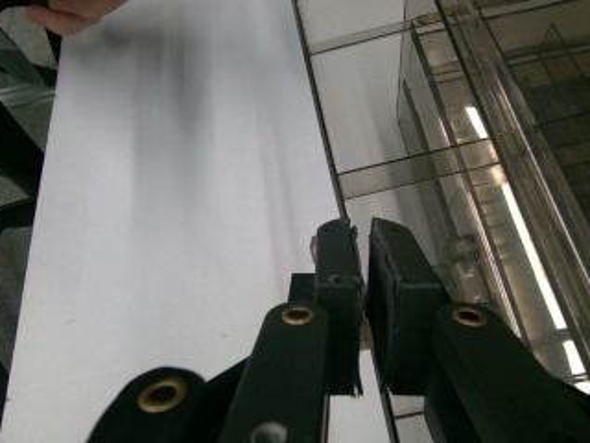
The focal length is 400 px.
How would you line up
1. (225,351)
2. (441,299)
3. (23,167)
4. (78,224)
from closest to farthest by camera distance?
(441,299), (225,351), (78,224), (23,167)

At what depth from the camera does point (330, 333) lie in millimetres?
67

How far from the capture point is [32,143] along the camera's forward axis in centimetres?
48.9

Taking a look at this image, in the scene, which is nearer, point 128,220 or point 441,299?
point 441,299

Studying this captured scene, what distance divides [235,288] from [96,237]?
9.5 centimetres

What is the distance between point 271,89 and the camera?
269mm

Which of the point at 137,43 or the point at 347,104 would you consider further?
the point at 137,43

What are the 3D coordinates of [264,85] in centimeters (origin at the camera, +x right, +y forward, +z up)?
(-2.0, 27.1, 9.1)

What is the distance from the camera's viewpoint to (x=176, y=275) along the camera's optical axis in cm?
22.6

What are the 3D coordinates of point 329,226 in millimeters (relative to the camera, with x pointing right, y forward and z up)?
(9, 100, -1)

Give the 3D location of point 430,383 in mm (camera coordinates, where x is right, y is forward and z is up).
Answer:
(25, 73, -30)

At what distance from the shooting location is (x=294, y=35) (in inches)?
11.25

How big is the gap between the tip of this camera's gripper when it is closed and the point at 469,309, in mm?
45

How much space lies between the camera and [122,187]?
258 mm

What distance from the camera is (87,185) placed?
0.263 m

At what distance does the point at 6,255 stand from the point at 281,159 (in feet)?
0.848

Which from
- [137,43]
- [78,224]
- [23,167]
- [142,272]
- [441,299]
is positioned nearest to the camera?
[441,299]

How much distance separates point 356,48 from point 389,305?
0.236 metres

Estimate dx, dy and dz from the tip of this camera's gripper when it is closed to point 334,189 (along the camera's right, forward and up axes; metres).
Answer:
(0.007, 0.115, 0.025)

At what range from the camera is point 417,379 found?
76 millimetres

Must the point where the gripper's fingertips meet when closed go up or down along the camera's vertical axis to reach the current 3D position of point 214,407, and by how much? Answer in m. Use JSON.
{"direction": "down", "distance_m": 0.021}

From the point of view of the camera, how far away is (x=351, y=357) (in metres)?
0.074

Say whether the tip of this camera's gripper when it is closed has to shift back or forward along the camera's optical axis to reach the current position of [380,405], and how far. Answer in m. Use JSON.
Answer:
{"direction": "forward", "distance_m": 0.068}

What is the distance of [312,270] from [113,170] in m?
0.149

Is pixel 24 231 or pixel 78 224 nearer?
pixel 78 224

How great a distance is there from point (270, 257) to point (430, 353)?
5.94 inches

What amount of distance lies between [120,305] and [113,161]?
0.098 meters
